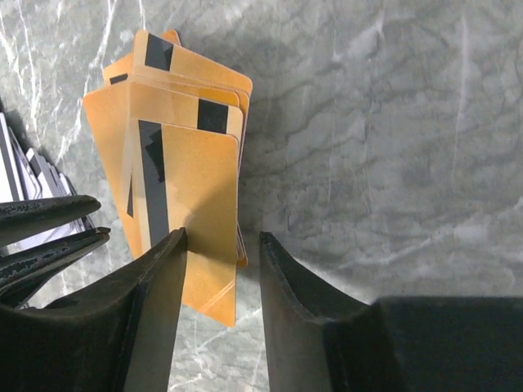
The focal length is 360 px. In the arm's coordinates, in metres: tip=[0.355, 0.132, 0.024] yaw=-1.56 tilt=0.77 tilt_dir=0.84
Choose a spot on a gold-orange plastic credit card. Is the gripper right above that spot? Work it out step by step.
Gold-orange plastic credit card: at (184, 177)
Spot straight below the gripper: (221, 238)
Error right in the image ≈ -0.013 m
Error up in the image ≈ 0.026 m
Image right, in the arm's axes = (cos(yaw), sin(yaw)) = (cos(-1.56), sin(-1.56)) = (0.011, -1.000)
Image up, in the arm's axes = (-sin(yaw), cos(yaw)) = (1.000, 0.011)
Move = error right * image right + error up * image up = -0.013 * (0.011, -1.000) + 0.026 * (1.000, 0.011) = (0.026, 0.013) m
New position = tip + move = (0.355, 0.132) + (0.026, 0.013) = (0.381, 0.145) m
Distance to move = sqrt(0.026^2 + 0.013^2) = 0.029 m
Lined up (within 0.02 m)? 0.029 >= 0.02, so no
